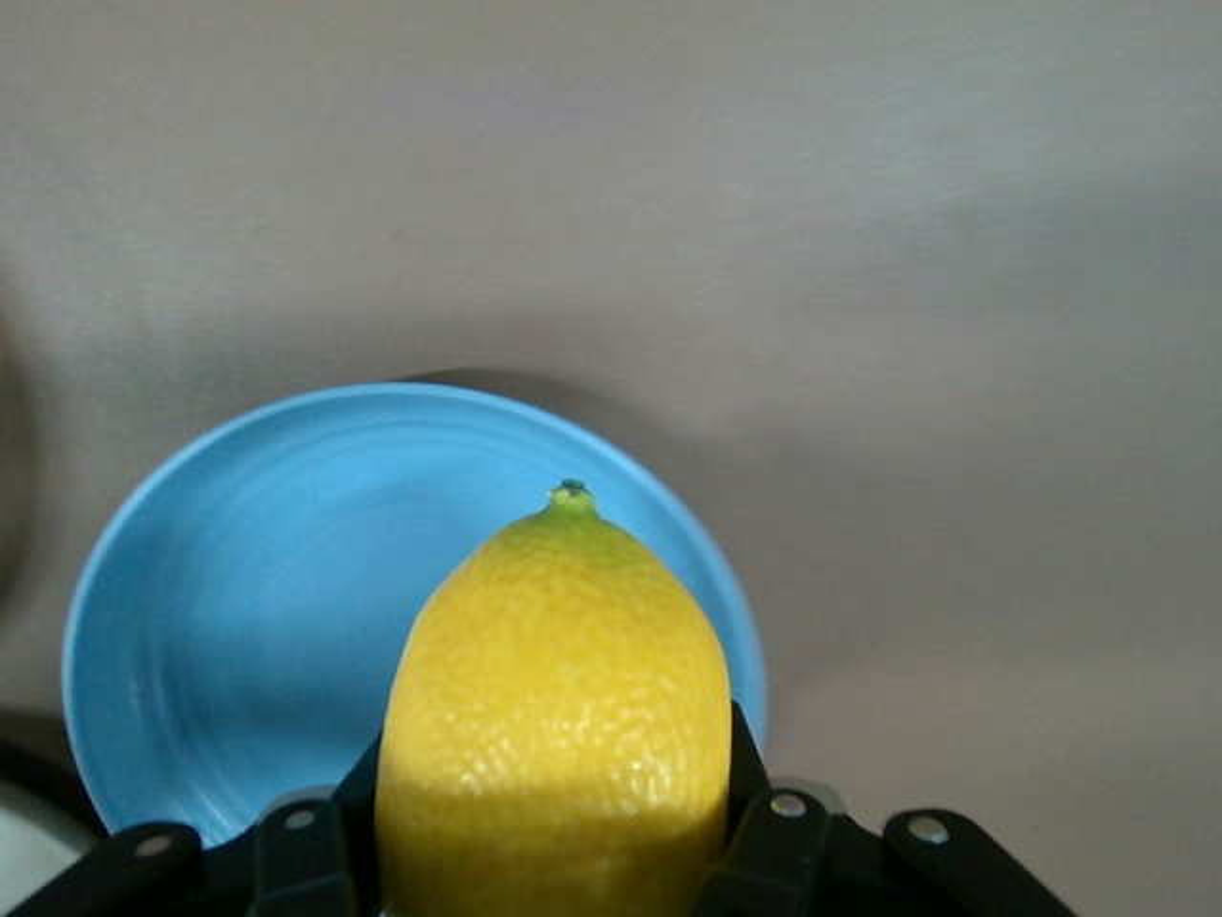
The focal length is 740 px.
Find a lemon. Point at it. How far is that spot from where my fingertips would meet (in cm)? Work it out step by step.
Where the fingertips would meet: pixel (567, 730), depth ~ 16.4 cm
Lemon: pixel (556, 717), depth ~ 10.6 cm
Forward = object depth - fingertip depth = 10.6 - 16.4 = -5.8 cm
Right of the fingertips ~ 0.2 cm
Down from the fingertips ~ -2.3 cm
Straight-line distance = sqrt(forward**2 + right**2 + down**2) = sqrt((-5.8)**2 + 0.2**2 + (-2.3)**2) = 6.2 cm
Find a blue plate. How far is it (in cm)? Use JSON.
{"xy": [231, 595], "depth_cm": 21.2}
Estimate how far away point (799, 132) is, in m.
0.200
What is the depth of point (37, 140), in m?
0.193
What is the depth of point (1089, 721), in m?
0.248
